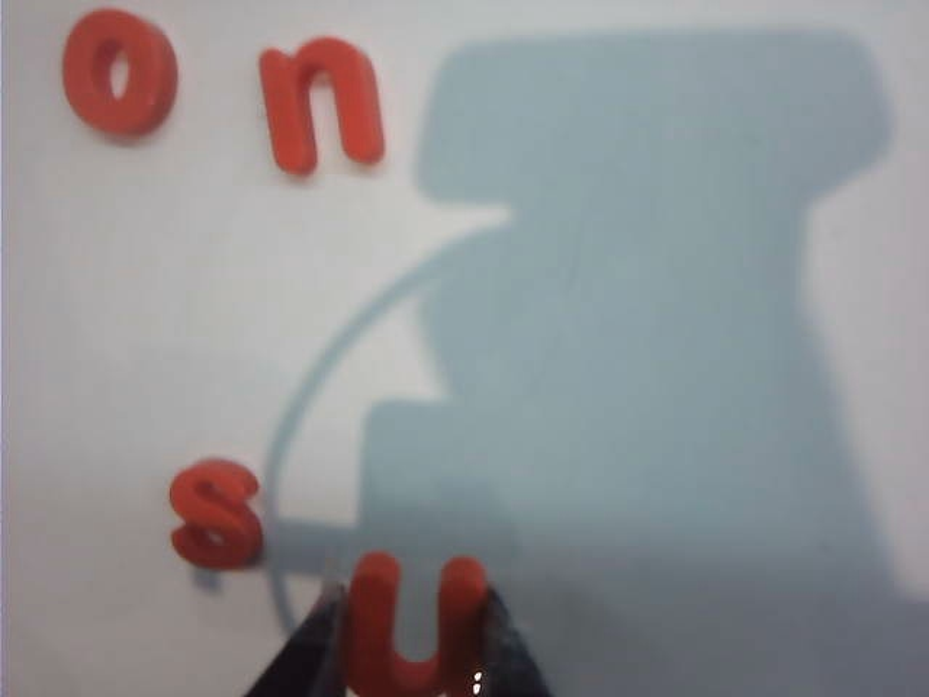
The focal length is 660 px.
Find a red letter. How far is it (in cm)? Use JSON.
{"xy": [108, 32], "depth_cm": 13.7}
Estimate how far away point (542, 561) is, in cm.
13.4
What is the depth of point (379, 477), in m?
0.14
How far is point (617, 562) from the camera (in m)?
0.13
